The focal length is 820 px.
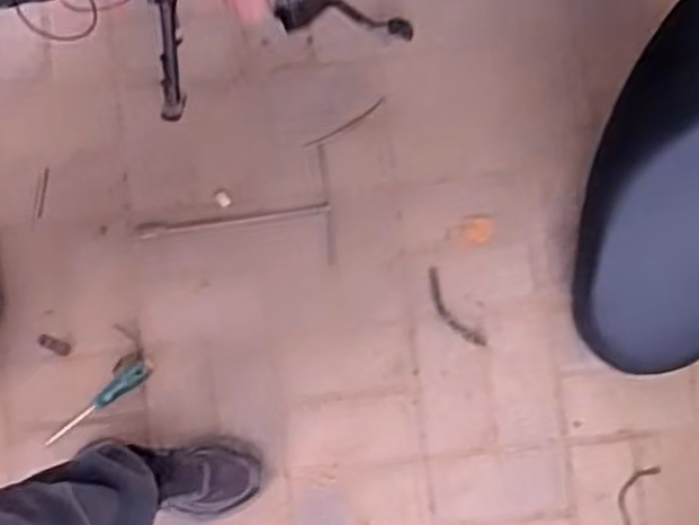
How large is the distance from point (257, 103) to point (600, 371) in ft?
2.08

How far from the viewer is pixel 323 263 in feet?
3.95

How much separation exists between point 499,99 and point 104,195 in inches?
23.84

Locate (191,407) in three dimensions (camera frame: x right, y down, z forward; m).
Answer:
(-0.228, 0.209, 1.183)

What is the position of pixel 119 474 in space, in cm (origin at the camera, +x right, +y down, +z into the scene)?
(-28.3, 26.1, 100.5)

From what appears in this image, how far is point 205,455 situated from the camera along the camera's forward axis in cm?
110.3

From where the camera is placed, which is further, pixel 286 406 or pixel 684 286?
pixel 286 406

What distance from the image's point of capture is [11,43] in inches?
48.30

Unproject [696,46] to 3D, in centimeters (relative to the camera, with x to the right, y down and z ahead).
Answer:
(42.0, -26.1, 101.3)

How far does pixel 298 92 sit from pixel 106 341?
0.46 m

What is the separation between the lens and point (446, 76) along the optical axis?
125.5 centimetres

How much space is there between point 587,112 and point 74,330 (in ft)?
2.68

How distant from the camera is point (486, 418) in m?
1.18

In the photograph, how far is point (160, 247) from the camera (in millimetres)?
1211

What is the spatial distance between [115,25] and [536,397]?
0.82m

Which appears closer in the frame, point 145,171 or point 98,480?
point 98,480

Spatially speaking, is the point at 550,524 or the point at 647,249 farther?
the point at 550,524

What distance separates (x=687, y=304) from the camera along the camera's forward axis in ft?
3.46

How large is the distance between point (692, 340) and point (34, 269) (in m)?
0.93

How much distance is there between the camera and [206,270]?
1.20 m

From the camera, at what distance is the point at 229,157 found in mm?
1228
